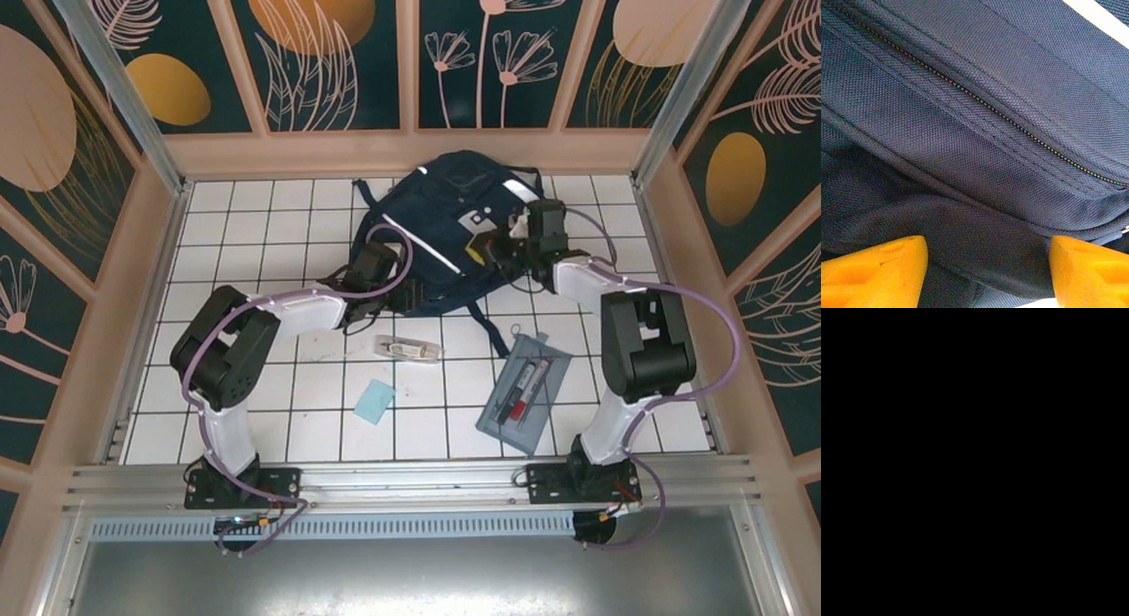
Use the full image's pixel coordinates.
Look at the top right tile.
> For this frame, decide whether the end effector is aligned with the student bag located at <989, 193> to within 30 mm.
[a] Yes
[b] No
[a]
> How much more forward travel do the fingers need to be level with the student bag located at <989, 193>? I need it in mm.
15 mm
